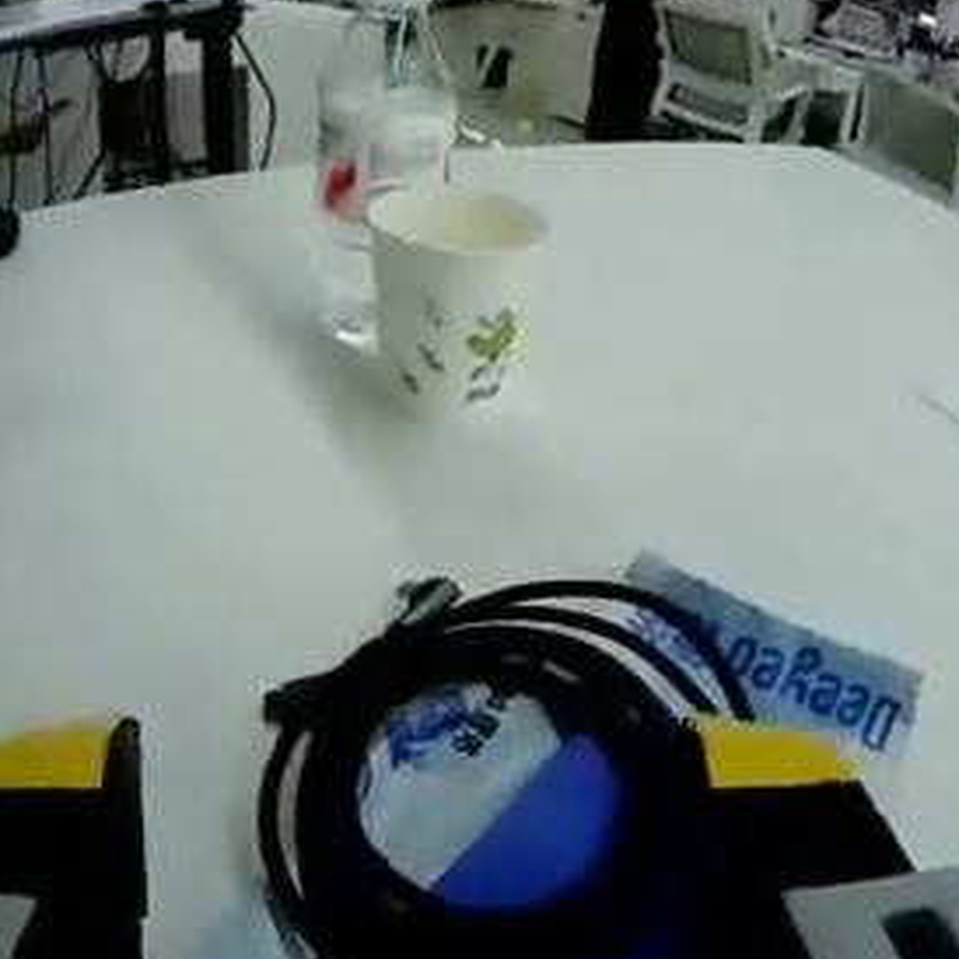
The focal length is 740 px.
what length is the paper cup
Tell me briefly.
0.09 metres or so.
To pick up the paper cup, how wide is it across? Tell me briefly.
0.06 metres, roughly.
